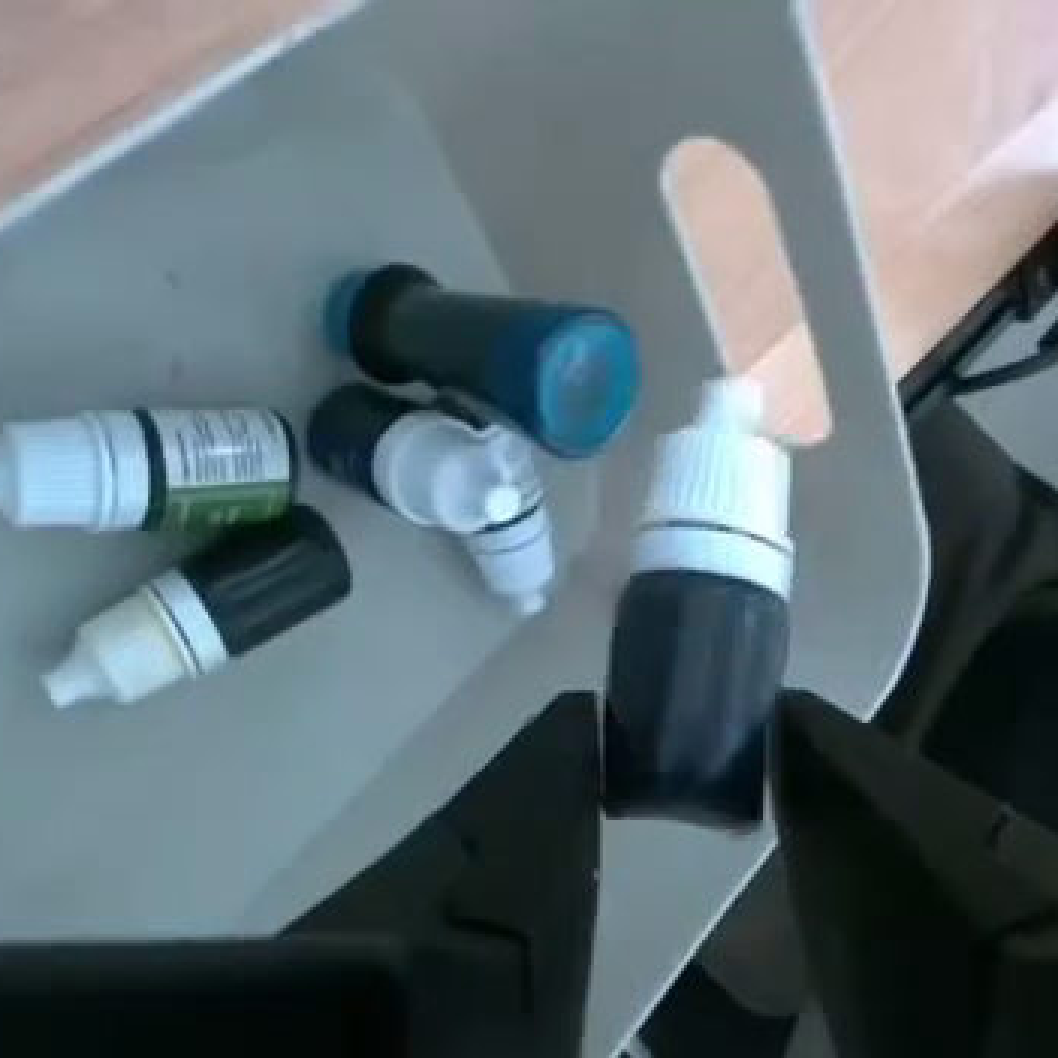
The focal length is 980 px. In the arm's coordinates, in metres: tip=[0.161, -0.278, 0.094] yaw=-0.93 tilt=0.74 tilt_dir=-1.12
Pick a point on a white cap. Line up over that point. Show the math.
White cap: pixel (715, 492)
Where the gripper would land: (679, 723)
Error right in the image ≈ 0.008 m
Error up in the image ≈ 0.024 m
Image right, in the arm's axes = (cos(yaw), sin(yaw)) = (cos(-0.93), sin(-0.93)) = (0.598, -0.802)
Image up, in the arm's axes = (-sin(yaw), cos(yaw)) = (0.802, 0.598)
Move = error right · image right + error up · image up = 0.008 · (0.598, -0.802) + 0.024 · (0.802, 0.598) = (0.024, 0.008) m
New position = tip + move = (0.161, -0.278) + (0.024, 0.008) = (0.185, -0.270) m
Length of the move = √(0.024² + 0.008²) = 0.025 m
Lined up already (within 0.02 m)? 0.025 ≥ 0.02, so no
